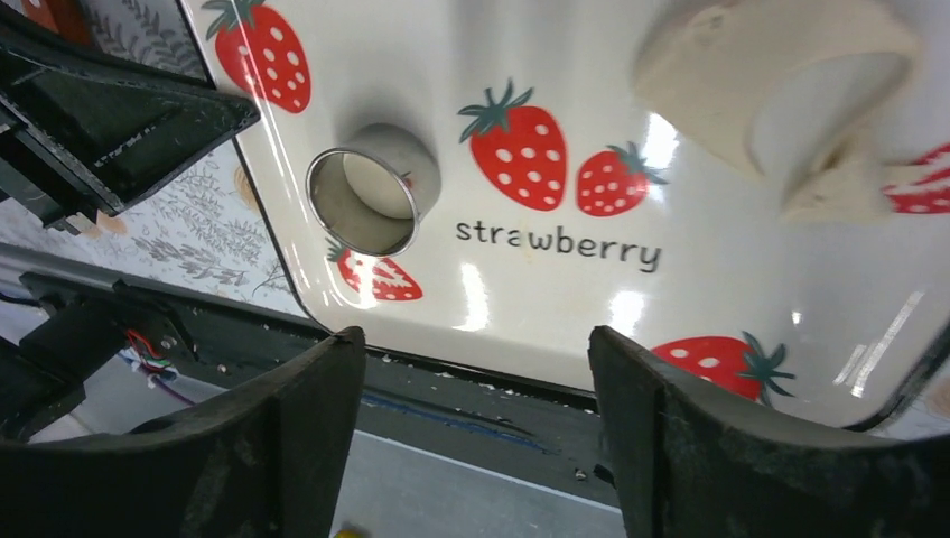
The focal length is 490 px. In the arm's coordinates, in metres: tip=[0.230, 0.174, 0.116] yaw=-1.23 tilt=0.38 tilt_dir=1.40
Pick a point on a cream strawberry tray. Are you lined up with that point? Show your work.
Cream strawberry tray: pixel (694, 204)
Where the gripper would land: (554, 171)
Offset right in the picture ≈ 0.065 m
Offset up in the picture ≈ -0.006 m
Picture right, in the arm's axes = (cos(yaw), sin(yaw)) = (cos(-1.23), sin(-1.23)) = (0.334, -0.942)
Picture up, in the arm's axes = (-sin(yaw), cos(yaw)) = (0.942, 0.334)
Move = offset right × picture right + offset up × picture up = 0.065 × (0.334, -0.942) + (-0.006) × (0.942, 0.334) = (0.016, -0.063) m
Goal = tip + move = (0.230, 0.174) + (0.016, -0.063) = (0.246, 0.111) m
Distance to move = √(0.016² + (-0.063)²) = 0.065 m
Lined up (within 0.02 m)? 0.065 ≥ 0.02, so no
